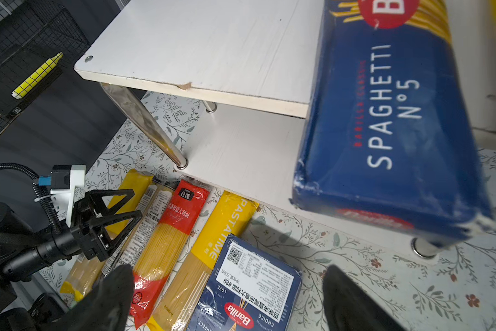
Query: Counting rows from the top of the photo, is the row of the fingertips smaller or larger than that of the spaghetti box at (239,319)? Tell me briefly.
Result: The row number is smaller for the fingertips.
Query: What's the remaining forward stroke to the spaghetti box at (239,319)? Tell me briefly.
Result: Roughly 13.2 cm ahead of the tips.
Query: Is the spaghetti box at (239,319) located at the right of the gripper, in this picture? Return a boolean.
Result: true
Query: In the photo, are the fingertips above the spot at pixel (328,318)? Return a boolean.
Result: True.
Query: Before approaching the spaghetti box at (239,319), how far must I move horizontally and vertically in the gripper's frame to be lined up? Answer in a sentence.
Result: Move the gripper 2.2 cm to the right and 28.2 cm down.
